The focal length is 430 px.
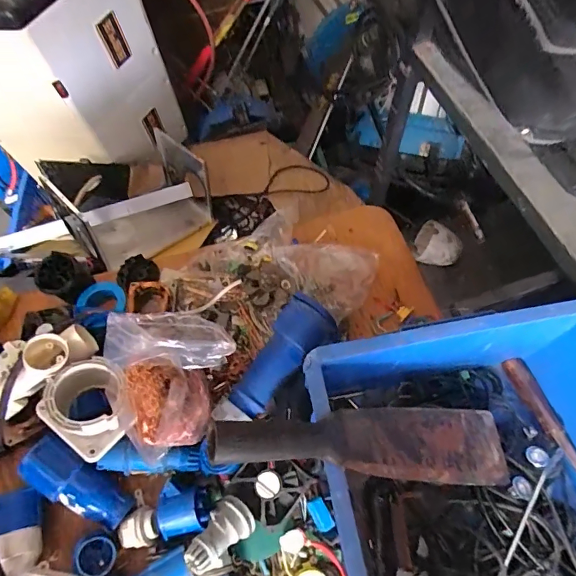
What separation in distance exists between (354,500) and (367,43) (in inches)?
48.33

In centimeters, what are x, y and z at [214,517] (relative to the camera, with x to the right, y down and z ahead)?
(-8.6, 26.9, 50.2)

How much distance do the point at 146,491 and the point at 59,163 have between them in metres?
0.887

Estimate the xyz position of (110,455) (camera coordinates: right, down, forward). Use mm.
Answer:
(-227, 214, 548)

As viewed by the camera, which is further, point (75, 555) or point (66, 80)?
point (66, 80)

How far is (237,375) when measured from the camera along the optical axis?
64.0 centimetres

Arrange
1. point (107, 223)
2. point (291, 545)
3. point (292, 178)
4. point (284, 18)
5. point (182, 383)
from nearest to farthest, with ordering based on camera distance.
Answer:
point (182, 383), point (291, 545), point (107, 223), point (292, 178), point (284, 18)

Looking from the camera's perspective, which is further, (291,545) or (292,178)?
(292,178)

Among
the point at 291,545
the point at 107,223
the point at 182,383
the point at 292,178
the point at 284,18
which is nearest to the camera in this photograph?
the point at 182,383

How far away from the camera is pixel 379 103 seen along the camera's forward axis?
1.230 metres

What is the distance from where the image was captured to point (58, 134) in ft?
3.316

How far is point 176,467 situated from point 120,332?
0.207 metres

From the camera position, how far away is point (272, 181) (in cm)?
117.3

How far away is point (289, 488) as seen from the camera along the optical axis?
1.778ft

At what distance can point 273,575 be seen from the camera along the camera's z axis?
525 mm

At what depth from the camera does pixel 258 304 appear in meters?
0.700

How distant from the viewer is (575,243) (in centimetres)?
55.9

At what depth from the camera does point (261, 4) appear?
3.875ft

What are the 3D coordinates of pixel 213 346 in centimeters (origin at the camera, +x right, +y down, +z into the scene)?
(-8.4, 6.6, 48.1)

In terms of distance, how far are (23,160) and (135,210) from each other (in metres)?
0.319

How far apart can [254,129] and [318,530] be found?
1.094 meters

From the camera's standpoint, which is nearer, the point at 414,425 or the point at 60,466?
the point at 414,425

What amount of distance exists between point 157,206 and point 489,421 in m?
0.885
